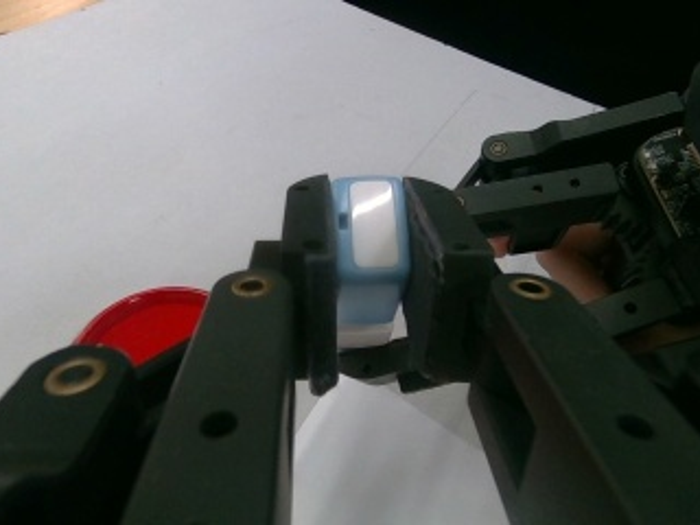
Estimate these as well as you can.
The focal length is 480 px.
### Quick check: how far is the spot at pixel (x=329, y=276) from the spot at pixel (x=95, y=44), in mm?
About 351 millimeters, straight-line.

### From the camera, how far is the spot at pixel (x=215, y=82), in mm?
Approximately 337 millimeters.

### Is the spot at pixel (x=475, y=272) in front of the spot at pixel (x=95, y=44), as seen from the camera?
Yes.

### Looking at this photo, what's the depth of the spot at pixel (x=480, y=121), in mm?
Somewhere near 371 millimeters.

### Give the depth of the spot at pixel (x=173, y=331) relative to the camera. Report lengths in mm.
The spot at pixel (x=173, y=331) sits about 193 millimeters away.

